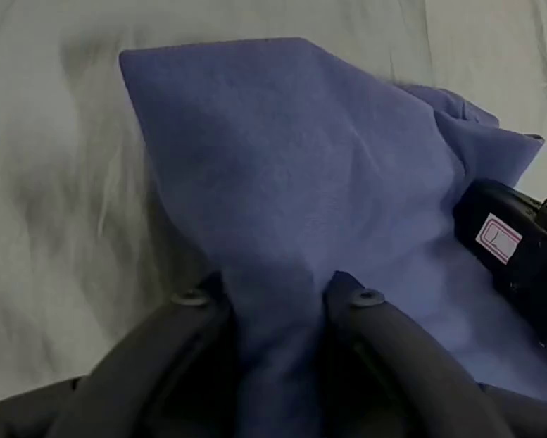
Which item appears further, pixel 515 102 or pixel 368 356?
pixel 515 102

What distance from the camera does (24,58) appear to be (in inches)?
4.19

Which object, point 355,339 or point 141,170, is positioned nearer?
point 355,339

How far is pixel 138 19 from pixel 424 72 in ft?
0.56

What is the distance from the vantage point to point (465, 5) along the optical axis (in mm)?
280

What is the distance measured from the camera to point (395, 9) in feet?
0.72

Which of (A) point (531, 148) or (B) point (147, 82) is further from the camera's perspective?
(A) point (531, 148)

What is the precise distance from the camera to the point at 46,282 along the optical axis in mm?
106

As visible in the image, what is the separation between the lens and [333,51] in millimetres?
181

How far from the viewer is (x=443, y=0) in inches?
10.13

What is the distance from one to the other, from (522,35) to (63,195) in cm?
45.2

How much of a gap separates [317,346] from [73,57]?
0.380 ft

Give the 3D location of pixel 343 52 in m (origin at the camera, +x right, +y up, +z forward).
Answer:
(0.035, 0.082, 0.185)

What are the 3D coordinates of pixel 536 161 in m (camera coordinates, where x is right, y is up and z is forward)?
(0.229, 0.036, 0.298)

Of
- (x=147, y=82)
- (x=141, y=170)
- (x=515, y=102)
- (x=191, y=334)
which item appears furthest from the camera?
(x=515, y=102)

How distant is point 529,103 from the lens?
12.36 inches

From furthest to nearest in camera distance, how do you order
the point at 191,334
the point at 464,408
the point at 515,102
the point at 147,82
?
the point at 515,102 > the point at 147,82 > the point at 191,334 > the point at 464,408

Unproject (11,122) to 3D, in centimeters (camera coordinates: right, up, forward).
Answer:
(-8.1, 2.4, 10.4)

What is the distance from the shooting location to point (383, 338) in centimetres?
8.1

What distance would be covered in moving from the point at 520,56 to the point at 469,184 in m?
0.24

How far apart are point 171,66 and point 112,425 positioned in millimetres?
91

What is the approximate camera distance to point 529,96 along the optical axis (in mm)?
317

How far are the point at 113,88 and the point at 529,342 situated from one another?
0.22 m
